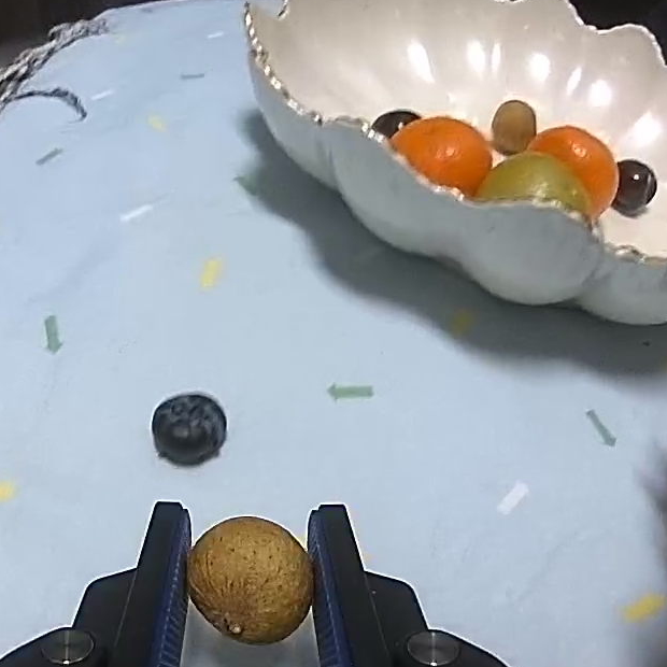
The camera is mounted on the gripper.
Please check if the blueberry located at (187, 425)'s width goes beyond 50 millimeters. No.
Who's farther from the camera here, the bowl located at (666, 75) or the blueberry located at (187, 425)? The bowl.
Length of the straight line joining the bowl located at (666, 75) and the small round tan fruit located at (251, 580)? Approx. 388 millimeters.
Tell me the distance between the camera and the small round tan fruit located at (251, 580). Approx. 102 millimeters.
